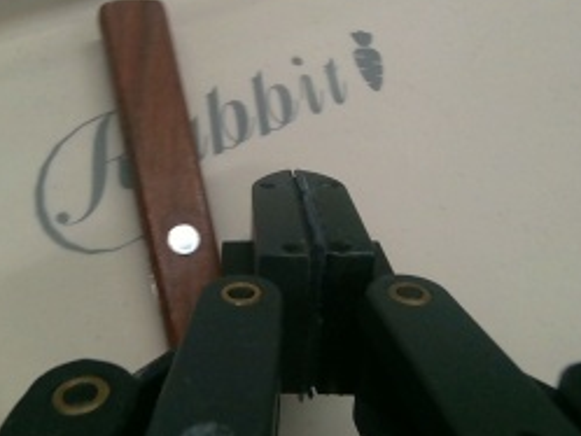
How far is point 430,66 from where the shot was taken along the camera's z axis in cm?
15.1

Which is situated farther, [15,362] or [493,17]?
[493,17]

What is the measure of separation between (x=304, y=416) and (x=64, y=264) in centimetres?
6.0

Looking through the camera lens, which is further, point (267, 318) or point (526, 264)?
point (526, 264)

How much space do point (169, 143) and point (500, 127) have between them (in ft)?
0.312

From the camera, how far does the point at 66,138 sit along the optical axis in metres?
0.111

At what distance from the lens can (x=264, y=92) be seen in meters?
0.131

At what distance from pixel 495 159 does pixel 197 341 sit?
0.112m

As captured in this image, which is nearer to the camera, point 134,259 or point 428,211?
point 134,259

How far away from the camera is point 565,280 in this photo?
137mm

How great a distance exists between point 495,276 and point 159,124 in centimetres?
9.0

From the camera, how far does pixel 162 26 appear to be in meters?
0.118

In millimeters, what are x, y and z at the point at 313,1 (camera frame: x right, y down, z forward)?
(6, -63, 147)

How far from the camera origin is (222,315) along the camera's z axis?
67mm

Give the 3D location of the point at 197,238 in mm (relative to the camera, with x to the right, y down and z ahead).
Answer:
(-18, 4, 96)

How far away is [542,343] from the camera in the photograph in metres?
0.129

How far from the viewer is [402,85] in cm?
14.5
